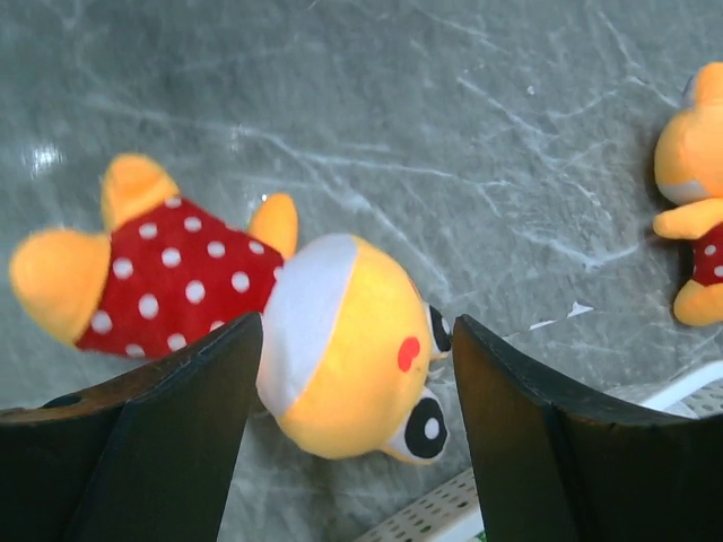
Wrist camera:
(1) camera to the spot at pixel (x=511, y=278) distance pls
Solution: Roughly 32.1 centimetres from the viewpoint.
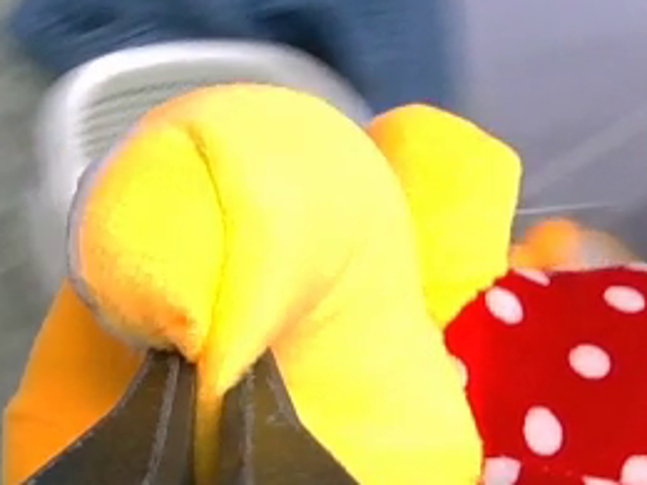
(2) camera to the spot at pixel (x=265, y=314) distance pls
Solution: Roughly 13.2 centimetres from the viewpoint.
